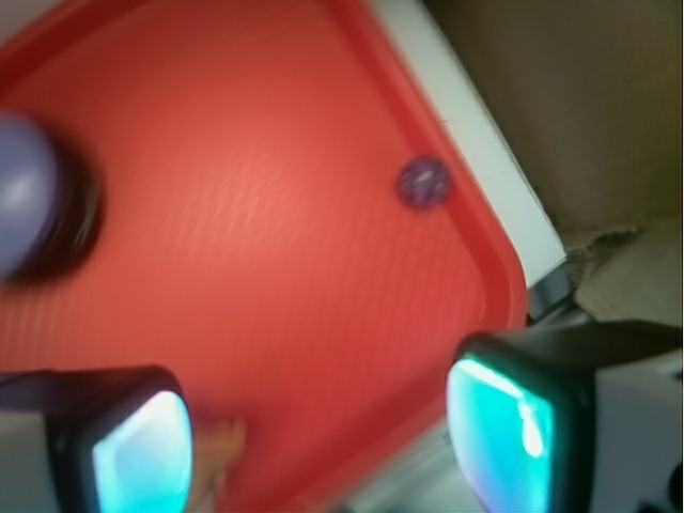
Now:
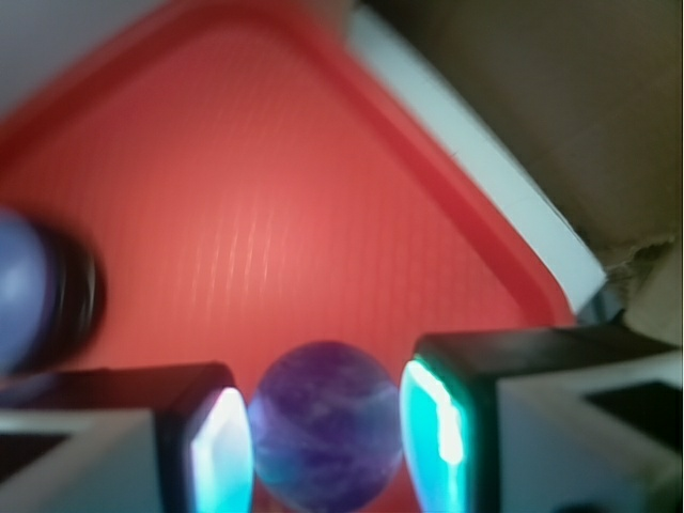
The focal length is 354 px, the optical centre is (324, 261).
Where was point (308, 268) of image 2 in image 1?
[293, 213]
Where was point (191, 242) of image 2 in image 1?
[187, 175]
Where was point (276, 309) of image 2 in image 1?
[260, 246]
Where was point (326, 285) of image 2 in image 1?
[308, 231]
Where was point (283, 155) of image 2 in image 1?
[282, 102]
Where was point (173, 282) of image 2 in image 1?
[167, 211]
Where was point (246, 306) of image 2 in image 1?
[232, 240]
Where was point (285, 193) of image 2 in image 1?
[280, 140]
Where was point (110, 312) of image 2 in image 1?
[106, 232]
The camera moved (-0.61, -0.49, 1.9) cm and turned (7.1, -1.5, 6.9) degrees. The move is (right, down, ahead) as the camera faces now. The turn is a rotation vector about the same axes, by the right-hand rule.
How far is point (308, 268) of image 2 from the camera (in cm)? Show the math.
In image 1: (293, 213)
Lens distortion: small
Corrected for the turn = (293, 213) rotated by (-7.1, 1.5, -6.9) degrees = (300, 261)
Disparity in x = 300 − 308 = -8 px, too small to triangulate
Depth ≈ 21.7 cm
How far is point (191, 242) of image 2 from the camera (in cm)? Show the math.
In image 1: (187, 175)
Lens distortion: small
Corrected for the turn = (187, 175) rotated by (-7.1, 1.5, -6.9) degrees = (194, 237)
Disparity in y = 237 − 242 = -5 px, too small to triangulate
Depth ≈ 21.3 cm
